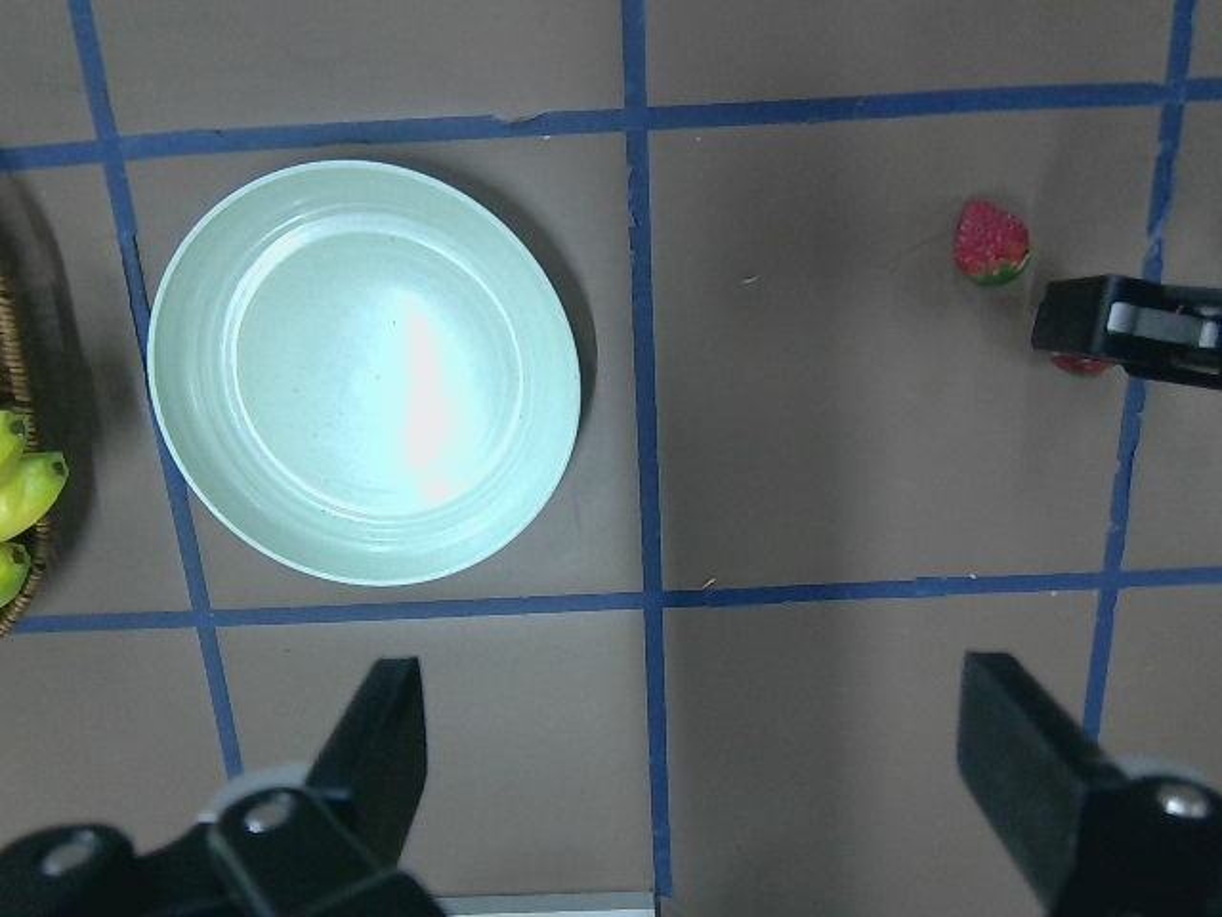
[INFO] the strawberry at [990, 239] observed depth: 390 millimeters
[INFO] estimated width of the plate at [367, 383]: 197 millimeters
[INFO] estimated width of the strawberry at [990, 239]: 33 millimeters
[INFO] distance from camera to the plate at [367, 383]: 430 millimeters
